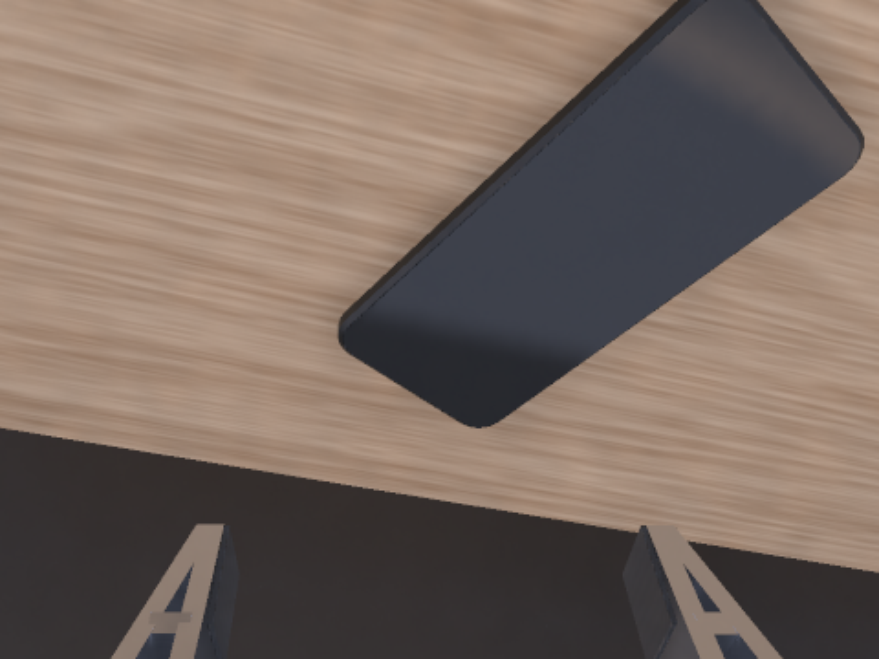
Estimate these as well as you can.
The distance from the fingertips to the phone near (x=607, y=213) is 5.2 inches.
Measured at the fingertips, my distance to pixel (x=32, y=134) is 6.5 inches.
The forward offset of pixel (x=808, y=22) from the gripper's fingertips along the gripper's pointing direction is 5.0 inches.
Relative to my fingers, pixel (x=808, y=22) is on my right.
